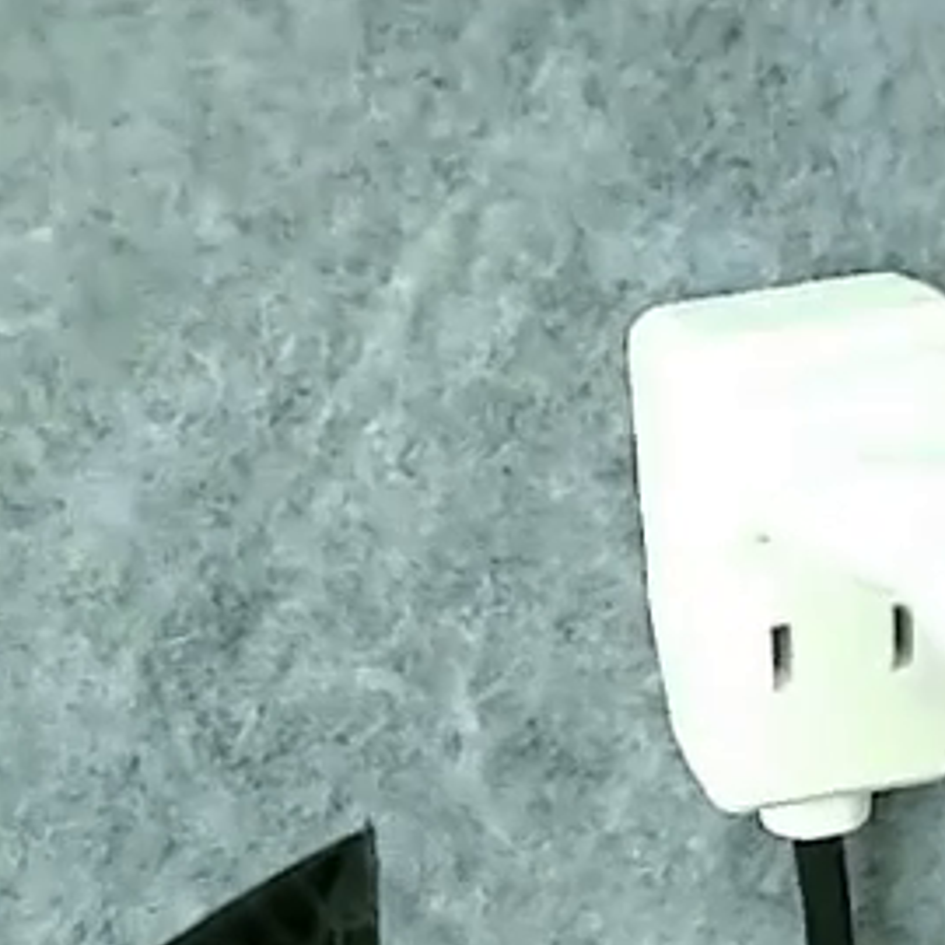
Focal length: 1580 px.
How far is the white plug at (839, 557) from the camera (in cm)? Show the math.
True size ≈ 5.1 cm
Opposite edges: (742, 295), (924, 783)
Size in the image = √((924 − 742)² + (783 − 295)²) = 521 px
Distance from the camera = focal length × true size ÷ size in the image = 1580 × 5.1 ÷ 521 = 15.5 cm
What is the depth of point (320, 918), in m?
0.121
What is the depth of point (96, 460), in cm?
16.9
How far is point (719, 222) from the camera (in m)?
0.156
